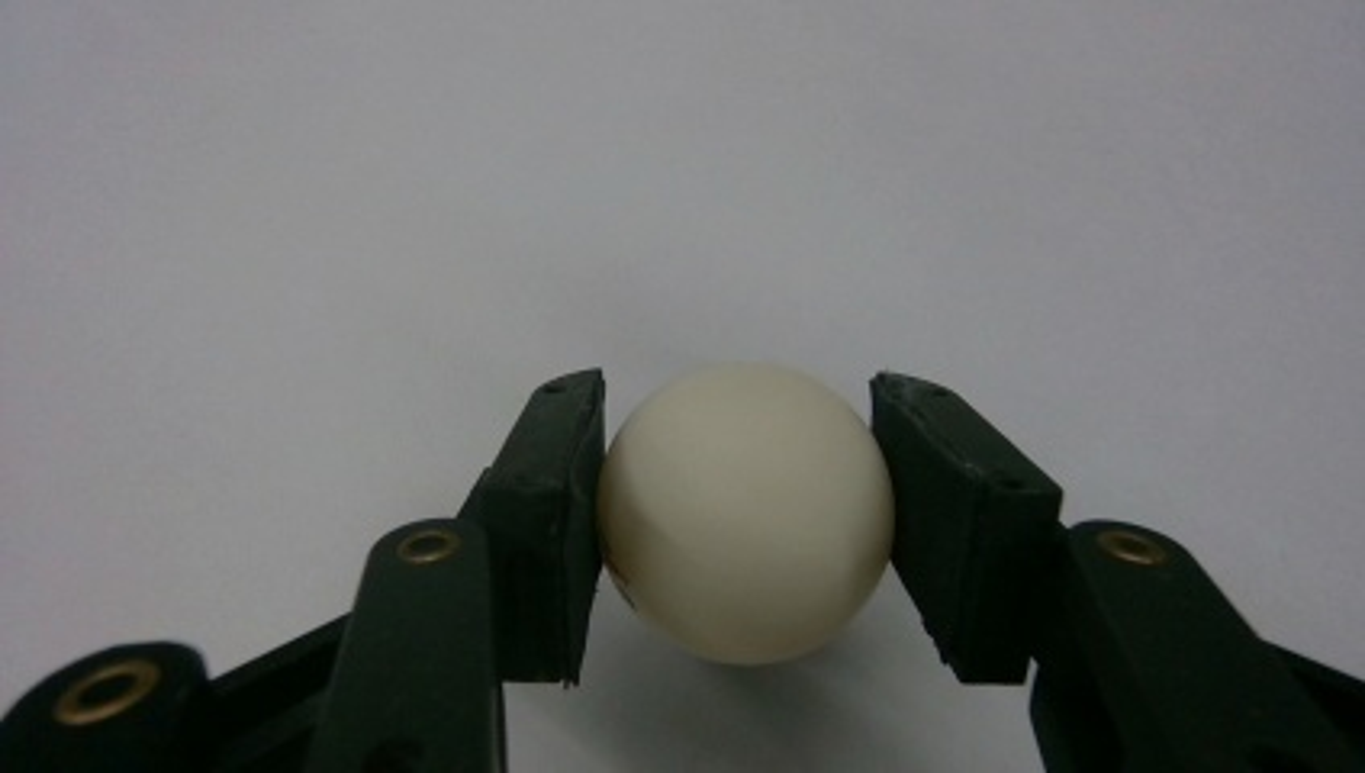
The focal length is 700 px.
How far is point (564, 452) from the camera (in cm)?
7.7
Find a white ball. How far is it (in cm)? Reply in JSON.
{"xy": [745, 523], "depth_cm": 7.1}
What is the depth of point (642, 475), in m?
0.08
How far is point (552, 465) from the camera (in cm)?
7.4
